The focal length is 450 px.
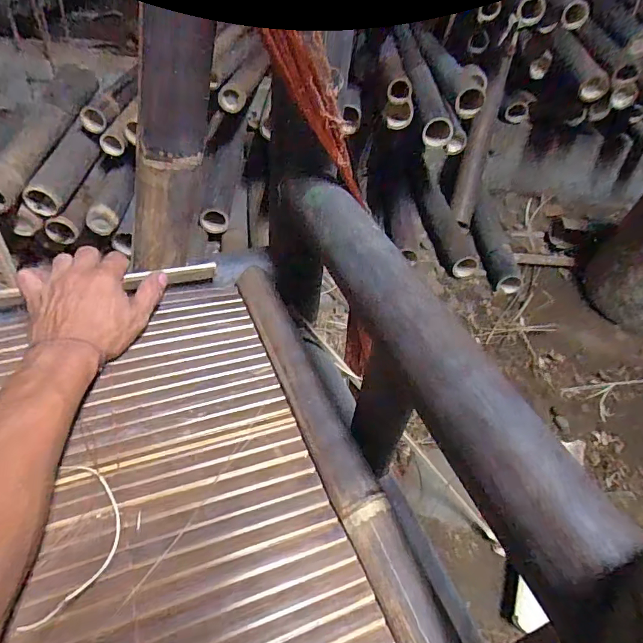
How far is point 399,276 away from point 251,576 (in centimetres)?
22.6

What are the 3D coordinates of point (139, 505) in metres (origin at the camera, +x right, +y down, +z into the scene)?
(-0.128, 0.129, 0.316)

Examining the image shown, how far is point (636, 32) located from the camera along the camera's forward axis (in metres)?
1.114

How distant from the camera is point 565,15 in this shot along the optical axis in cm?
102.2

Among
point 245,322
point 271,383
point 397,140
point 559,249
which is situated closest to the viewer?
point 271,383

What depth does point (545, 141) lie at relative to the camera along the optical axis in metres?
1.358

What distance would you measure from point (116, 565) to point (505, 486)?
0.242 metres

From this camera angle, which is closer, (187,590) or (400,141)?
(187,590)

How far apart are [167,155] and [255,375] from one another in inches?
8.11

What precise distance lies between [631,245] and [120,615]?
106.2 cm

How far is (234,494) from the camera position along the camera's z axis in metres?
0.333

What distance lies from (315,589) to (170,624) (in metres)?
0.091

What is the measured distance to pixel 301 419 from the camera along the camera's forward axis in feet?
1.247

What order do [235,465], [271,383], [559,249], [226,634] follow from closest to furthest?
[226,634] < [235,465] < [271,383] < [559,249]

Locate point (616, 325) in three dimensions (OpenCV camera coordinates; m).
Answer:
(0.626, 0.008, 0.954)

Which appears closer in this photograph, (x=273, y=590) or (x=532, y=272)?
(x=273, y=590)

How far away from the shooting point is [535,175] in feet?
4.635

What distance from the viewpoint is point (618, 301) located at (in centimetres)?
96.3

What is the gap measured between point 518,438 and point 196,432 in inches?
9.63

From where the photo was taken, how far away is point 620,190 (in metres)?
1.347

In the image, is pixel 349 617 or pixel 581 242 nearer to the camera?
pixel 349 617

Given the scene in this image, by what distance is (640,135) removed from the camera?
1.249m

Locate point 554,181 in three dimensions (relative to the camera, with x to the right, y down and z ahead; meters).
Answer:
(0.730, -0.440, 1.411)
